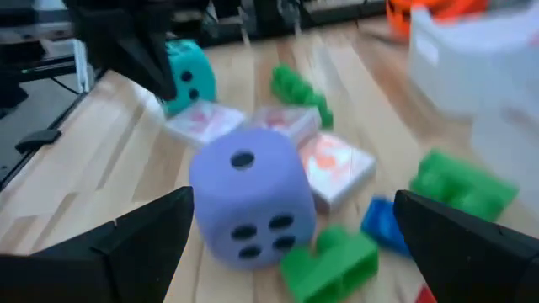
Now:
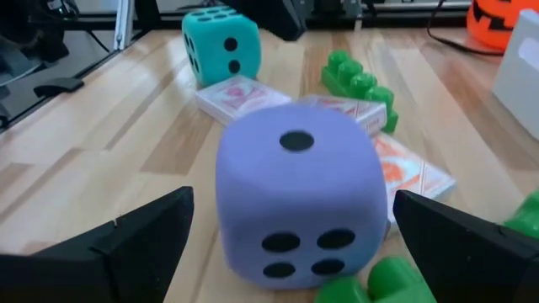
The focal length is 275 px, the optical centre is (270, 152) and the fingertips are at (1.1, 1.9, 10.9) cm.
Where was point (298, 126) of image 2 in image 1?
[243, 148]
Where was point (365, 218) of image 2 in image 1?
[297, 204]
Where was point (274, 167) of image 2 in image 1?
[230, 181]
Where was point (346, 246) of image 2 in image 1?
[290, 224]
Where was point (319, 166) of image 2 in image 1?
[260, 175]
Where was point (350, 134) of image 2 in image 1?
[280, 147]
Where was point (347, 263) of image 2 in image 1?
[296, 237]
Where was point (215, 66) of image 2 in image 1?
[177, 96]
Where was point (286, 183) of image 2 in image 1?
[238, 192]
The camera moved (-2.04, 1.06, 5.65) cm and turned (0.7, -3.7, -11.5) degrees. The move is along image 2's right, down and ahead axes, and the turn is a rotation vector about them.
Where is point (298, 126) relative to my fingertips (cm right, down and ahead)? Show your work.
Same point in image 1: (243, 148)
Lens distortion: small
Corrected for the turn = (243, 148) rotated by (-0.7, 3.7, 11.5) degrees = (262, 148)
Shift in x = 262 - 298 = -36 px
Pixels from centre = 262 - 270 = -8 px
Depth = (focal length × move right - pixels from centre × move ahead) / shift = (275 × (-2.04) - (-8) × 5.65) / (-36) = (-561 - (-45.2)) / (-36) = -515.8 / (-36) = 14.3 cm
Right of the camera = (x - centre x) × depth / focal length = (298 - 270) × 14.3 / 275 = 1.5 cm
Down from the camera = (y - centre y) × depth / focal length = (126 - 152) × 14.3 / 275 = -1.4 cm
Offset = (right, down, depth) - fingertips = (1.5, -1.4, 14.3) - (1.1, 1.9, 10.9) = (0.4, -3.3, 3.4) cm
Is that point where the fingertips would close? no
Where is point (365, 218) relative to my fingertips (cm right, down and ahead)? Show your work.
Same point in image 1: (297, 204)
Lens distortion: small
Corrected for the turn = (297, 204) rotated by (-0.7, 3.7, 11.5) degrees = (304, 214)
Shift in x = 304 - 365 = -61 px
Pixels from centre = 304 - 270 = 34 px
Depth = (focal length × move right - pixels from centre × move ahead) / shift = (275 × (-2.04) - 34 × 5.65) / (-61) = (-561 - 192.1) / (-61) = -753.1 / (-61) = 12.3 cm
Right of the camera = (x - centre x) × depth / focal length = (365 - 270) × 12.3 / 275 = 4.2 cm
Down from the camera = (y - centre y) × depth / focal length = (218 - 152) × 12.3 / 275 = 3.0 cm
Offset = (right, down, depth) - fingertips = (4.2, 3.0, 12.3) - (1.1, 1.9, 10.9) = (3.1, 1.1, 1.4) cm
Is that point where the fingertips would close? maybe
